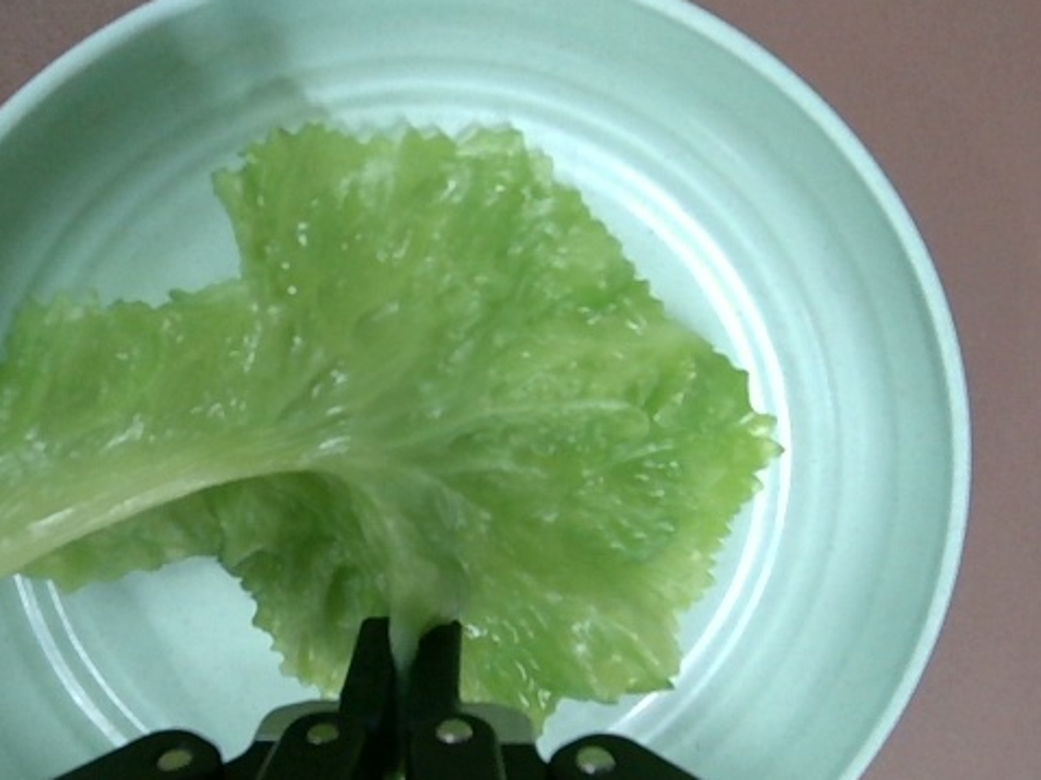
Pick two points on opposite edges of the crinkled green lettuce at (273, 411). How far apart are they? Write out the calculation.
Physical span ≈ 9.1 cm
Edge pixels: (262, 626), (289, 130)
Apparent span = √((289 - 262)² + (626 - 130)²) = 497 px
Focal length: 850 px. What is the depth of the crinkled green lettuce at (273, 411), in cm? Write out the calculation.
Distance = focal length · physical span / apparent span = 850 · 9.1 / 497 = 15.6 cm
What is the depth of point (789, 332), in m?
0.162
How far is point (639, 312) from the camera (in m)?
0.154
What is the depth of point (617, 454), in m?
0.151
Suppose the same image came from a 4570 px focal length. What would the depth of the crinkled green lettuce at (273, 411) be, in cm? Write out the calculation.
Distance = focal length · physical span / apparent span = 4570 · 9.1 / 497 = 83.7 cm
